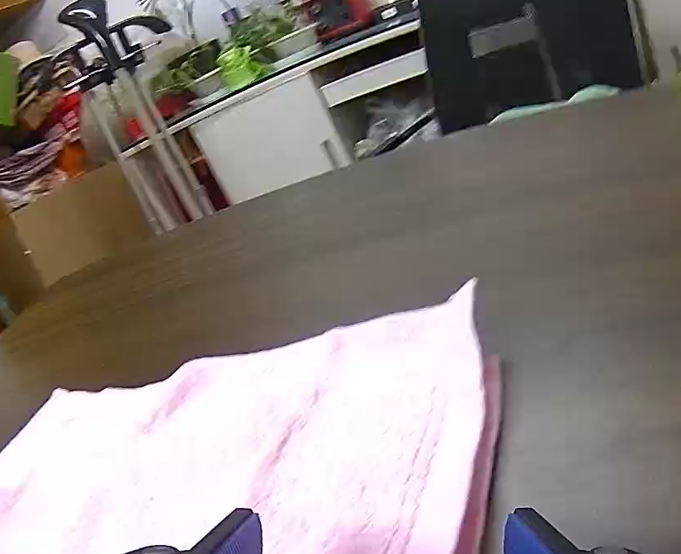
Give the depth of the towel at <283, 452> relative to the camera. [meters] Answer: 0.235 meters
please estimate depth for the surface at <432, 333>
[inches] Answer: 10.4 inches
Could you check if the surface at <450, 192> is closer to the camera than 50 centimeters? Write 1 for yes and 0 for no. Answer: 1
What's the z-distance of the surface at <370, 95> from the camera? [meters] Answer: 1.655 meters
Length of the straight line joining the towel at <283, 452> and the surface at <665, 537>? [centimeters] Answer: 14.7 centimeters
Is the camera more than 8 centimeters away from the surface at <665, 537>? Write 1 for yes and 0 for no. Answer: 1
